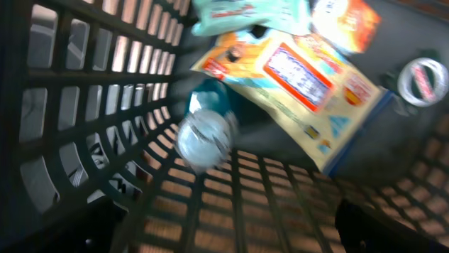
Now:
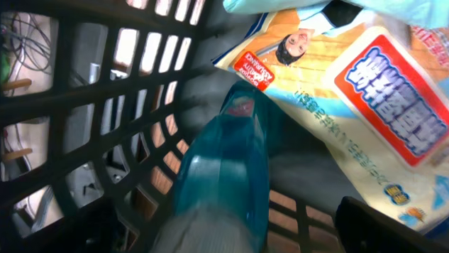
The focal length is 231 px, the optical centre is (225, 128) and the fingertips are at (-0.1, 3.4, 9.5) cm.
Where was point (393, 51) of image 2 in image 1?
[289, 49]
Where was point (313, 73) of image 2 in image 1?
[249, 65]
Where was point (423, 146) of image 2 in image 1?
[318, 99]
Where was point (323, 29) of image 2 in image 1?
[250, 41]
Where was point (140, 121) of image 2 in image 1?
[139, 107]
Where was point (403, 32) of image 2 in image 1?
[292, 39]
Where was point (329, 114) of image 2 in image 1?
[262, 87]
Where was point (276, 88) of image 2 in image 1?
[230, 76]
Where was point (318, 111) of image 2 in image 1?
[255, 86]
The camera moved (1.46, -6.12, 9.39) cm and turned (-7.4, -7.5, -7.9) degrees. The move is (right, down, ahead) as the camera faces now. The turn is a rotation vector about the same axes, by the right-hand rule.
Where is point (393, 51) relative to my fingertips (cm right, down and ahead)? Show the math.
Same point in image 1: (289, 49)
Lens distortion: small
Corrected for the turn = (289, 49) rotated by (7.4, 7.5, 7.9) degrees = (341, 22)
Parallax in x = 341 − 393 = -52 px
Pixels from centre = 341 − 225 = 116 px
Depth = (focal length × move right − pixels from centre × move ahead) / parallax = (231 × 1.46 − 116 × 9.39) / (-52) = (337.26 − 1089.24) / (-52) = -751.98 / (-52) = 14.5 cm
Right of the camera ≈ 10.7 cm
Down from the camera ≈ -4.9 cm
From the fingertips = (right, down, depth) − fingertips = (10.7, -4.9, 14.5) − (-0.1, 3.4, 9.5) = (10.8, -8.3, 5.0) cm
If I closed now, would that point be between the fingertips? no
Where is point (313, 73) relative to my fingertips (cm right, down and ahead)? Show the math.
Same point in image 1: (249, 65)
Lens distortion: small
Corrected for the turn = (249, 65) rotated by (7.4, 7.5, 7.9) degrees = (293, 36)
Parallax in y = 36 − 73 = -37 px
Pixels from centre = 36 − 128 = -92 px
Depth = (focal length × move down − pixels from centre × move ahead) / parallax = (231 × (-6.12) − (-92) × 9.39) / (-37) = (-1413.72 − (-863.88)) / (-37) = -549.84 / (-37) = 14.9 cm
Right of the camera = (x − centre x) × depth / focal length = (313 − 225) × 14.9 / 231 = 5.7 cm
Down from the camera = (y − centre y) × depth / focal length = (73 − 128) × 14.9 / 231 = -3.5 cm
From the fingertips = (right, down, depth) − fingertips = (5.7, -3.5, 14.9) − (-0.1, 3.4, 9.5) = (5.8, -6.9, 5.4) cm
If I closed now, would that point be between the fingertips? no
